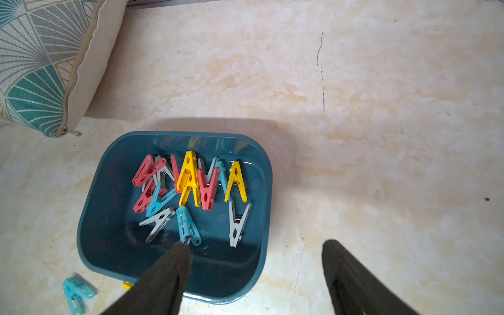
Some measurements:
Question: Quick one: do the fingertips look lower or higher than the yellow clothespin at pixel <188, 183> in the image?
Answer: lower

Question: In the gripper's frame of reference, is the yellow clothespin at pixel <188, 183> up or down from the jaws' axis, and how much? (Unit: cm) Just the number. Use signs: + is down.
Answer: +6.2

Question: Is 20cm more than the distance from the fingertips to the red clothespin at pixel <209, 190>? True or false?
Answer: true

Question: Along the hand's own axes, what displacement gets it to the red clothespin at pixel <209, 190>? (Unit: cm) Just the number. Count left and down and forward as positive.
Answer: +6.1, +6.0, +13.3

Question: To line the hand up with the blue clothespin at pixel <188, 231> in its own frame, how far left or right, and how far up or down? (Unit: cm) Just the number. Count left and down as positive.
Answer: +8.9, +10.5

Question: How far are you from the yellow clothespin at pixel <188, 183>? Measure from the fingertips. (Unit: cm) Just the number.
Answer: 19.1

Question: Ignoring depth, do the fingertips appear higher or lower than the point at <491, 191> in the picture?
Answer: lower

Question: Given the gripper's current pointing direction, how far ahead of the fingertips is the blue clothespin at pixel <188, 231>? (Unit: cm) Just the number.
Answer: 10.8

